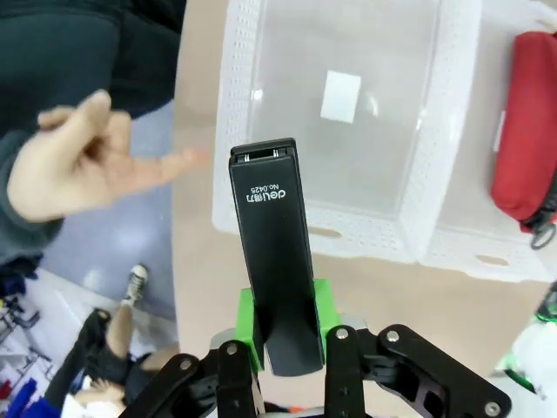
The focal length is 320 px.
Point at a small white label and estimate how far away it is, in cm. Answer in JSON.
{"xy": [340, 97], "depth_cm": 31.4}
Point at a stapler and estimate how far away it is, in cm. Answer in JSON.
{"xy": [279, 261], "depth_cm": 13.1}
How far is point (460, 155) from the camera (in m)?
0.32
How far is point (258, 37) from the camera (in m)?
0.30
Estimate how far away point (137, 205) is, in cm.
144.5
